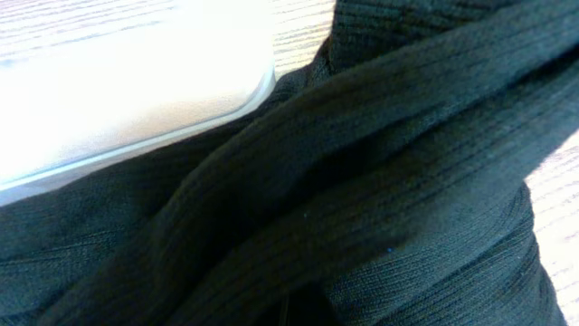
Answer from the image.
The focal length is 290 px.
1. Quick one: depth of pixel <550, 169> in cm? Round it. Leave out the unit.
17
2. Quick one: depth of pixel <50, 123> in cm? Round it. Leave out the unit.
15
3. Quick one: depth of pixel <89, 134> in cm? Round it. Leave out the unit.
15
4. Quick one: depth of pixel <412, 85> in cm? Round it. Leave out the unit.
7
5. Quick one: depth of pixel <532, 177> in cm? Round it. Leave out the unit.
17
